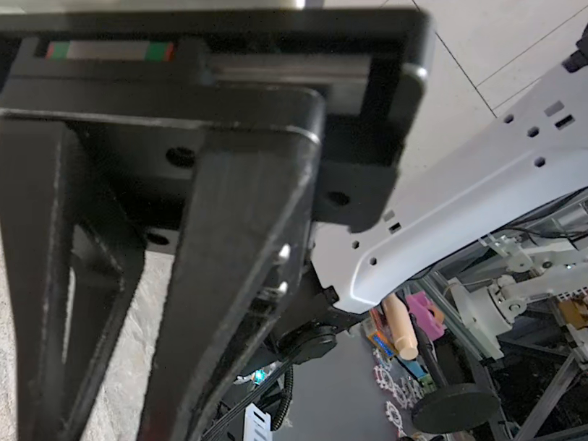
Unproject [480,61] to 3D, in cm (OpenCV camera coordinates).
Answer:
(20.1, -17.0, 73.0)

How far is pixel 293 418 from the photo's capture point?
1.867ft

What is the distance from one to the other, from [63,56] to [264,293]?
0.241ft

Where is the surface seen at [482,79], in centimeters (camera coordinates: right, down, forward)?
(20.7, -15.2, 74.1)

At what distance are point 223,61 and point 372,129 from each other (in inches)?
1.29

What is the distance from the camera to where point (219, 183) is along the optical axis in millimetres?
95

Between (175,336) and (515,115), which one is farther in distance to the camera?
(515,115)

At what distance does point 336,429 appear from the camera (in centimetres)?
64.1

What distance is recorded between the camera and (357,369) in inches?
31.09

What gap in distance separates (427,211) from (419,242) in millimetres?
22

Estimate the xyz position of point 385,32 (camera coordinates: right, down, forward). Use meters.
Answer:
(0.014, -0.031, 0.104)

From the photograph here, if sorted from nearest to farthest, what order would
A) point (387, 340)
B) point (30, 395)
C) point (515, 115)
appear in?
1. point (30, 395)
2. point (515, 115)
3. point (387, 340)

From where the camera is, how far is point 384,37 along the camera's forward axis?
105 mm

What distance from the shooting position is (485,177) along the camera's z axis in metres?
0.39

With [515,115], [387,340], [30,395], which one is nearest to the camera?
[30,395]

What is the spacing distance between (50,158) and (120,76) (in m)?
0.02

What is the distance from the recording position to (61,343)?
0.10m

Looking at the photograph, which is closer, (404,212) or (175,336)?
(175,336)

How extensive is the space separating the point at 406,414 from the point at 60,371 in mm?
823

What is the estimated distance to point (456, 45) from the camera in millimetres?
724

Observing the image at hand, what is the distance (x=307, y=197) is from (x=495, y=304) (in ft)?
4.69

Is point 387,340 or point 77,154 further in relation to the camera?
point 387,340

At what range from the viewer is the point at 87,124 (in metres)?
0.10
